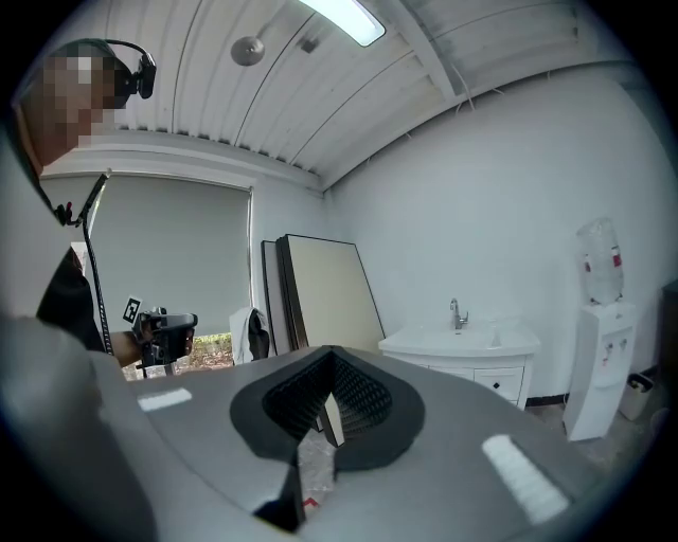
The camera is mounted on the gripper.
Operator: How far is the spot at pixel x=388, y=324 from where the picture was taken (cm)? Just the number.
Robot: 164.8
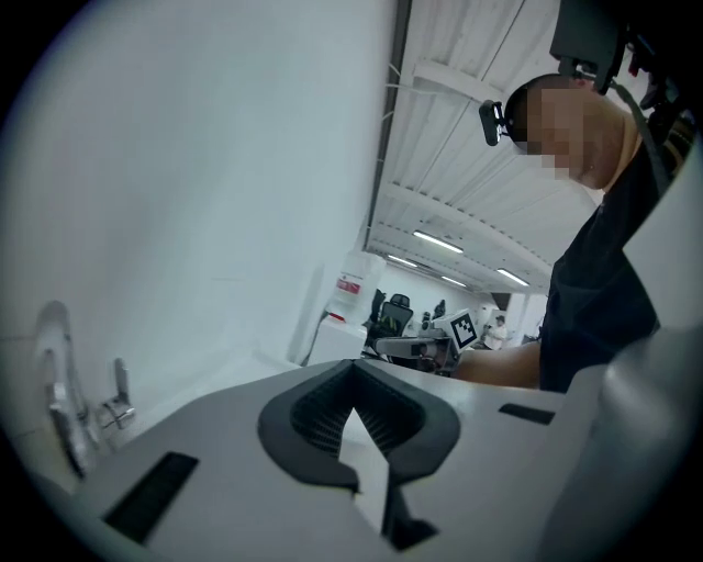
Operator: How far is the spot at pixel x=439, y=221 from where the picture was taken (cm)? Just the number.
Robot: 315.1
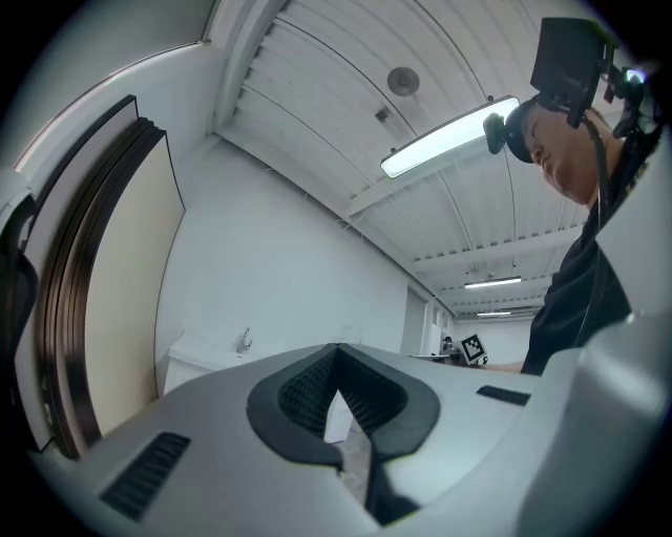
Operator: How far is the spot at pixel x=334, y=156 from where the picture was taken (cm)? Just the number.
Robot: 161.1
